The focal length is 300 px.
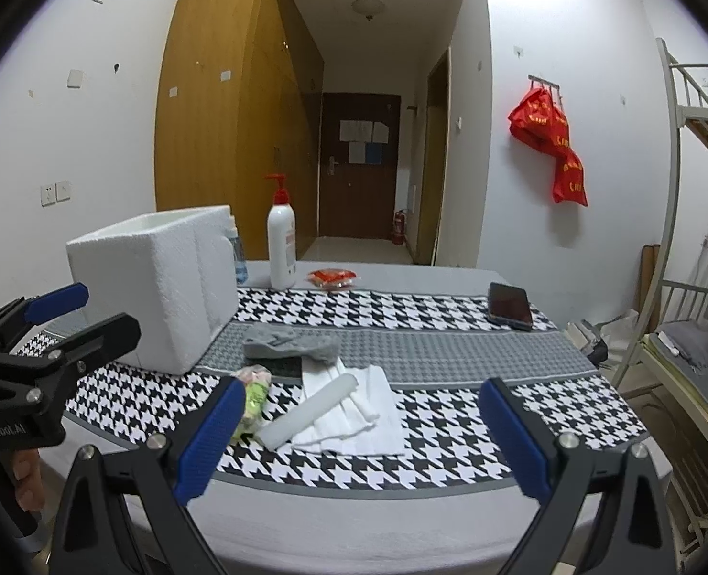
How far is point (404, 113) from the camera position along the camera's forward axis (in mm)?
3361

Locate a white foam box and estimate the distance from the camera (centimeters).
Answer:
(156, 286), 23.3 centimeters

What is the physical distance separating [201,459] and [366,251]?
11.299 ft

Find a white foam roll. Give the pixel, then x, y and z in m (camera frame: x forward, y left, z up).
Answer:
[309, 413], at (0.238, 0.039, -0.110)

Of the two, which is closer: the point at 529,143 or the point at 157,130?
the point at 529,143

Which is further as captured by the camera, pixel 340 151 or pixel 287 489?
pixel 340 151

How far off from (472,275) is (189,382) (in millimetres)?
574

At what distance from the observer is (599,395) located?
24.3 centimetres

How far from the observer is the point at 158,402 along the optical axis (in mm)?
236

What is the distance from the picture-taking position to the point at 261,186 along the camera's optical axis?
178.4 cm

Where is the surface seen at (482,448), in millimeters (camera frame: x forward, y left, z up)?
(207, -110, -138)

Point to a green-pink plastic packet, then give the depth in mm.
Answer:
(252,398), 224 mm

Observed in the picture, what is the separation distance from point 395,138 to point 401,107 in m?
0.462

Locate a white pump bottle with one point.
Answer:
(281, 242)

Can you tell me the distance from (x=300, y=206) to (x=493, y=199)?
85.64 inches

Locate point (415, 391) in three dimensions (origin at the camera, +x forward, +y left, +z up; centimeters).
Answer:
(28.1, -6.2, -10.6)

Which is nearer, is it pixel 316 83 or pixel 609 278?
pixel 609 278

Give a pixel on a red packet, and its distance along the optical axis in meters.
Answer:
(333, 277), 0.505 meters

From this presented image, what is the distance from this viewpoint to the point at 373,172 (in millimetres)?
3715

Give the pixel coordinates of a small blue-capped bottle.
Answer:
(237, 253)

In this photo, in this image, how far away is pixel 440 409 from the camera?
25.6 centimetres

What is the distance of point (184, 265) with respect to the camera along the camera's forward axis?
272 mm

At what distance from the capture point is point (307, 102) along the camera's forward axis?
8.816 ft
